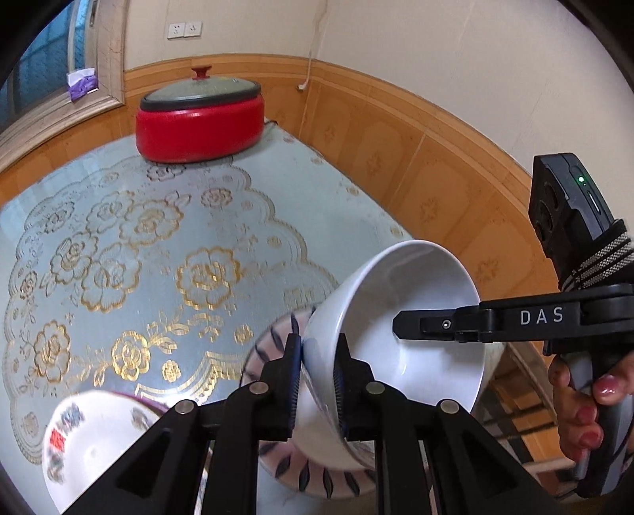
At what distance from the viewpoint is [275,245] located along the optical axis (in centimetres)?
34.1

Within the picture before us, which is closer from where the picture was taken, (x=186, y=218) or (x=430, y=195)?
(x=186, y=218)

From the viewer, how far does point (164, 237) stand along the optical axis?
1.002 feet

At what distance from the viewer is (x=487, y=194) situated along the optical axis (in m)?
0.771

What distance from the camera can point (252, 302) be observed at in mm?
282

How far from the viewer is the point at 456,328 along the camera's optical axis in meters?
0.121

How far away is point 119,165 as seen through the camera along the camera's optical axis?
0.386 meters

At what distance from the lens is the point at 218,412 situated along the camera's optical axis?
2.59 inches

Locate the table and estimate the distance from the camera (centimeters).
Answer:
(119, 238), 28.4 centimeters

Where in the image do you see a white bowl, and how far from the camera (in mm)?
(376,310), 152 mm

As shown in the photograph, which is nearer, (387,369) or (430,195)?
(387,369)

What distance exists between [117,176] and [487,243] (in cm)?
126.1

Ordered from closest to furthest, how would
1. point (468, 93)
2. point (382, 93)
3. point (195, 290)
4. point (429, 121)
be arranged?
point (195, 290) → point (468, 93) → point (429, 121) → point (382, 93)

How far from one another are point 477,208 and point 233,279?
39.02 inches

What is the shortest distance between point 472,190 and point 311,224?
33.01 inches

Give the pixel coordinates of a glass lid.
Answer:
[200, 90]

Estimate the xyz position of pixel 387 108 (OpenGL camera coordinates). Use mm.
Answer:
(356, 828, -955)

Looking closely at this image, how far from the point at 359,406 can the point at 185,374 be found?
21.5cm

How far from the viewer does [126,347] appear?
0.206m

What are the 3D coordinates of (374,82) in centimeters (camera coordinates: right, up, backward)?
(30.3, 98.7, -92.3)
